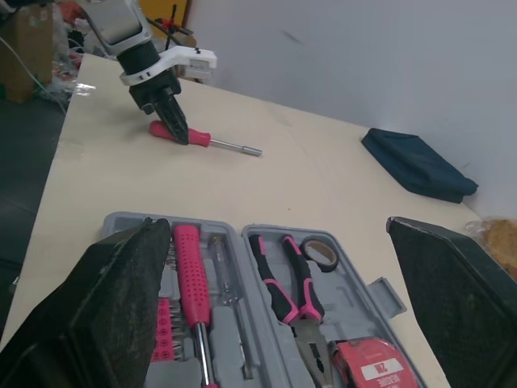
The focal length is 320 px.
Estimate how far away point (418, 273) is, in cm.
8.2
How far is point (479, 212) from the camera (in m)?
0.763
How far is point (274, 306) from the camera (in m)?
0.276
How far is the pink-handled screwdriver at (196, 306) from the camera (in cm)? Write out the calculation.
True size: about 2.1 cm
Endpoints: (182, 308), (210, 305)
Size in pixels = sqrt((210 - 182)^2 + (308 - 305)^2) = 28 px
Depth = focal length * true size / size in pixels = 320 * 2.1 / 28 = 24.0 cm
